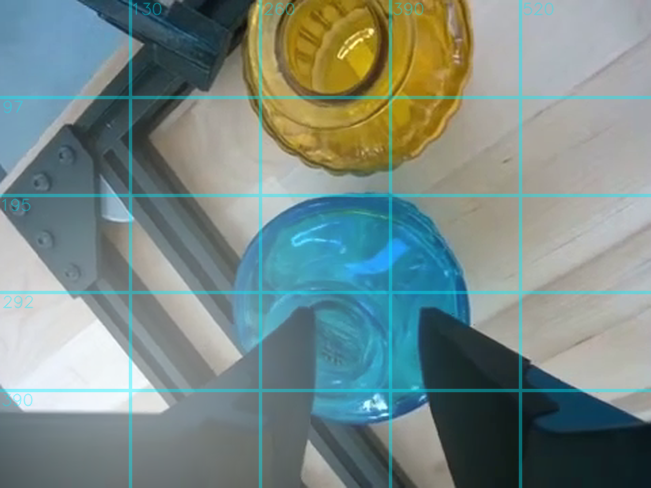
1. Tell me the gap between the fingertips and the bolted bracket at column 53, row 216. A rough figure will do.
17 centimeters.
